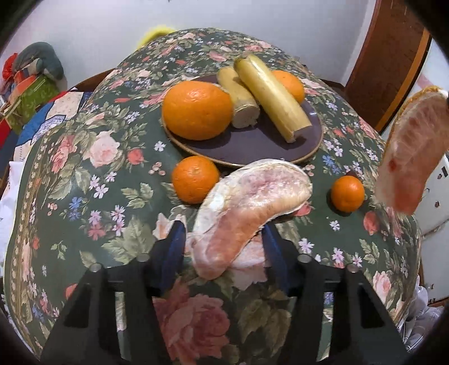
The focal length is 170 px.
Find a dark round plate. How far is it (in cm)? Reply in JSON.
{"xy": [236, 147], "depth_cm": 16.9}
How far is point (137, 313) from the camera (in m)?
0.041
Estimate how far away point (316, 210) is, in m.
0.132
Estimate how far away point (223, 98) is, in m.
0.135
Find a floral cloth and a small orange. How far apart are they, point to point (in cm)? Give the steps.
Floral cloth: at (97, 196), depth ≈ 12.2 cm
Small orange: at (195, 175), depth ≈ 12.0 cm
Offset in the image plane ≈ 9.4 cm
Depth offset = 12.2 - 12.0 = 0.2 cm
Total distance = sqrt(offset in the image plane^2 + depth offset^2) = sqrt(9.4^2 + 0.2^2) = 9.4 cm
